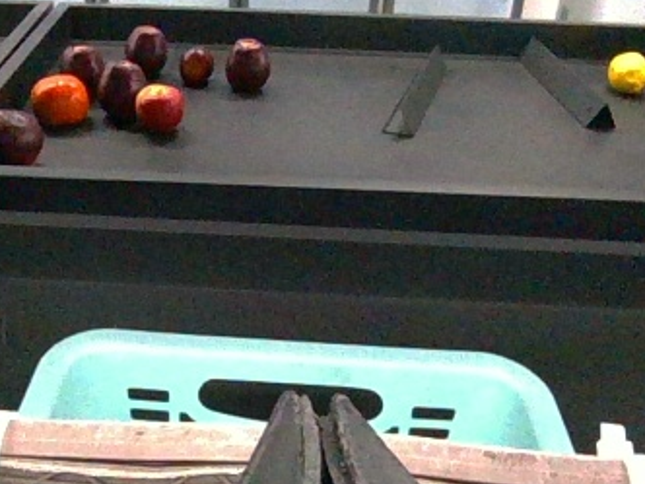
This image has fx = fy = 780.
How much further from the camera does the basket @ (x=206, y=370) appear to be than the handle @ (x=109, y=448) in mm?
The basket @ (x=206, y=370) sits 211 mm further back.
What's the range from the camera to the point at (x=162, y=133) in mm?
About 1204 mm from the camera.
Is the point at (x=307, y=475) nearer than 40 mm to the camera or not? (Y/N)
N
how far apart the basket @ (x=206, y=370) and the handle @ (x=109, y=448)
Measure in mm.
Roughly 211 mm in a straight line.
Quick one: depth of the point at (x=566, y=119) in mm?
Looks like 1358 mm.
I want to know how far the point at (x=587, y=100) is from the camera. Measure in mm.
It's 1362 mm away.
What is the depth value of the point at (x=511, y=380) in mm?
443 mm.
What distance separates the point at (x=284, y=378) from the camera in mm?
It's 445 mm away.
